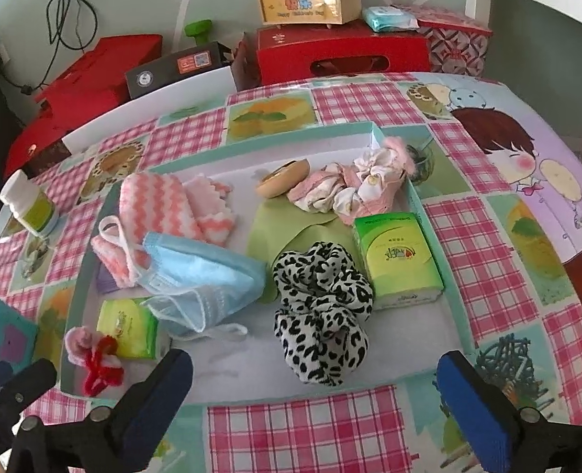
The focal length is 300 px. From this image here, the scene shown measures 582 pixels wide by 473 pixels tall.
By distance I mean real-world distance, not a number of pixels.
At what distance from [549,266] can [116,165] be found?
1.724 ft

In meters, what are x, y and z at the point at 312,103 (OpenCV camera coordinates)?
(0.025, -0.177, 0.361)

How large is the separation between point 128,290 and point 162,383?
182 mm

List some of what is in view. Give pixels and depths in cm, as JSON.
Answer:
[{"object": "leopard-print scrunchie", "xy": [321, 311], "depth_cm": 15.3}, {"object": "shallow teal-rimmed tray", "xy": [259, 147], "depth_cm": 28.3}, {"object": "blue face mask", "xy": [202, 276], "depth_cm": 17.3}, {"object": "pink zigzag cloth", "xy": [163, 205], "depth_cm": 23.4}, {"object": "pale pink scrunchie", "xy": [355, 185], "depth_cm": 21.9}]

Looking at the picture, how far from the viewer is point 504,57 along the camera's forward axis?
2.055 ft

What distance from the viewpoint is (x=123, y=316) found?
0.185 metres

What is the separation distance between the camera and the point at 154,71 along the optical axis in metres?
0.427

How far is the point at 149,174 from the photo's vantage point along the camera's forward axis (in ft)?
0.788

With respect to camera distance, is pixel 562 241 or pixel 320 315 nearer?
pixel 320 315

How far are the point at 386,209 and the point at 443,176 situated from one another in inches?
3.83

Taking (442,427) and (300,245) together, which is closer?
(442,427)

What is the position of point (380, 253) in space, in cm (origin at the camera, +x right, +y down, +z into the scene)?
(5.6, 1.0, 17.8)

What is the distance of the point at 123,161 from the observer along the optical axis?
37.7 cm

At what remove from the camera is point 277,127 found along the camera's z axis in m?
0.337

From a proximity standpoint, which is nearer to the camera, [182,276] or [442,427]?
[442,427]

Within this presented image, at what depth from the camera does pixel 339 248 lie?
189 mm

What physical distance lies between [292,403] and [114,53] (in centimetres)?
75.7

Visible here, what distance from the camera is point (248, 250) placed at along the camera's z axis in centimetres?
22.4
